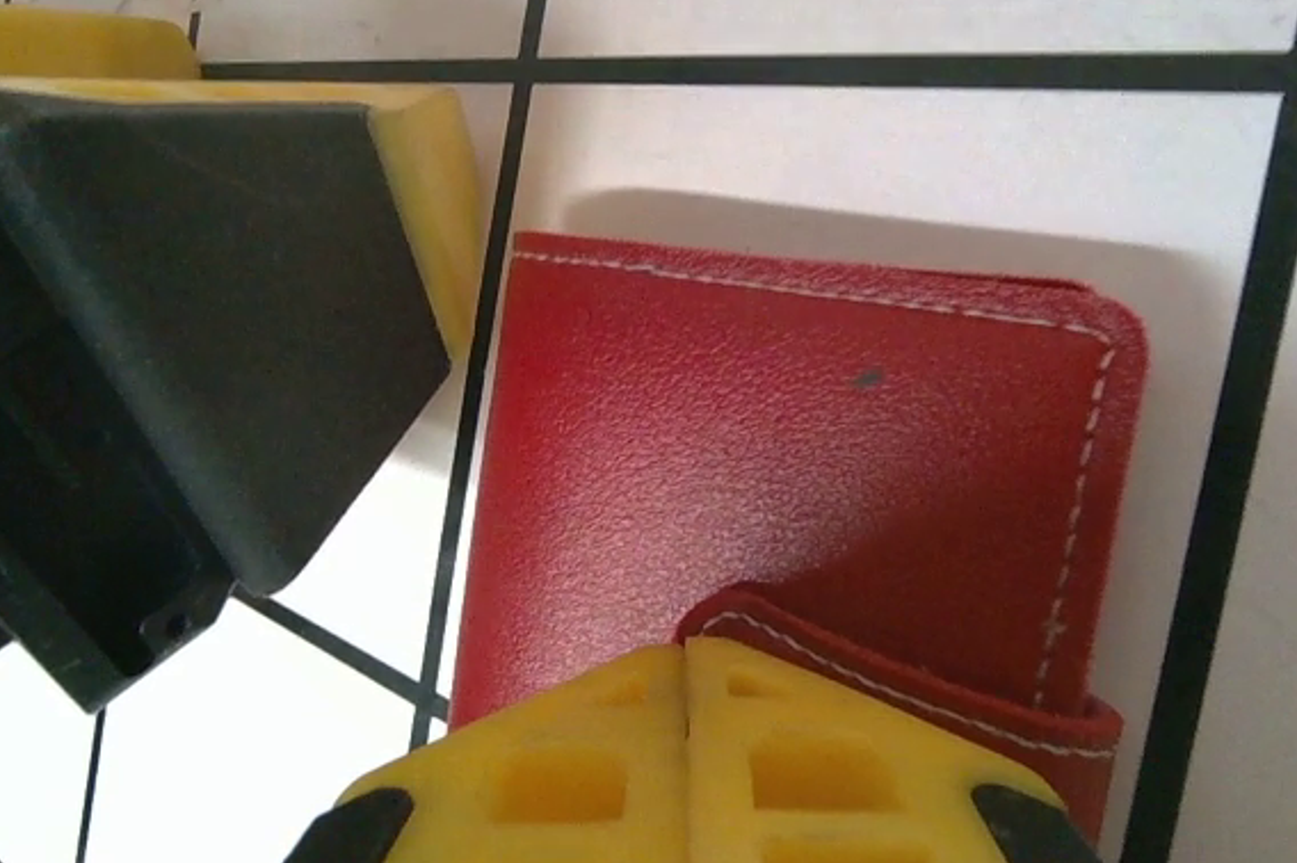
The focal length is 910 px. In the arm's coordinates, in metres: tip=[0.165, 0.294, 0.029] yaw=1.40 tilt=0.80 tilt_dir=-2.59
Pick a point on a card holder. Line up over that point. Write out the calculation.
Card holder: at (804, 466)
Spot straight below the gripper: (781, 655)
Offset right in the picture ~ 0.010 m
Offset up in the picture ~ 0.024 m
Picture right, in the arm's axes = (cos(yaw), sin(yaw)) = (cos(1.40), sin(1.40)) = (0.170, 0.985)
Picture up, in the arm's axes = (-sin(yaw), cos(yaw)) = (-0.985, 0.170)
Move = offset right * picture right + offset up * picture up = 0.010 * (0.170, 0.985) + 0.024 * (-0.985, 0.170) = (-0.022, 0.014) m
Goal = tip + move = (0.165, 0.294) + (-0.022, 0.014) = (0.143, 0.308) m
Length of the move = sqrt((-0.022)**2 + 0.014**2) = 0.026 m
Lined up already (within 0.02 m)? 0.026 >= 0.02, so no
